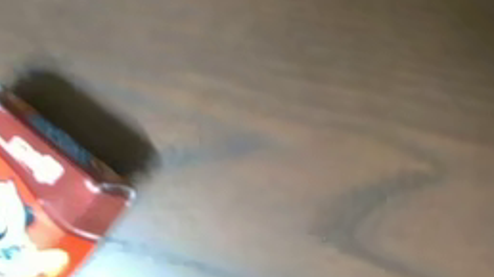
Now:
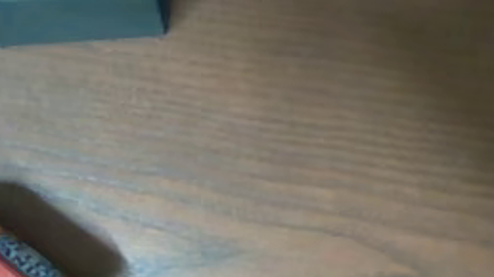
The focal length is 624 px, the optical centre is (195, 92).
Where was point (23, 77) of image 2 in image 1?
out of view
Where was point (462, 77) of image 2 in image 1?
out of view
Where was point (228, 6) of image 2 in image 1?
out of view
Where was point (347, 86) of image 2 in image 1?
out of view
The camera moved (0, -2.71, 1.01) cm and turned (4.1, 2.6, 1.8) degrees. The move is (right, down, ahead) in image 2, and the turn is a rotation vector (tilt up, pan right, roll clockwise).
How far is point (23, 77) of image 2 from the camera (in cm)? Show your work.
Same point in image 1: out of view, so can't triangulate
Depth by eye ≈ 28.8 cm
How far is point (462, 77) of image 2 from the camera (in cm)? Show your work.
Same point in image 1: out of view, so can't triangulate
Depth by eye ≈ 28.8 cm
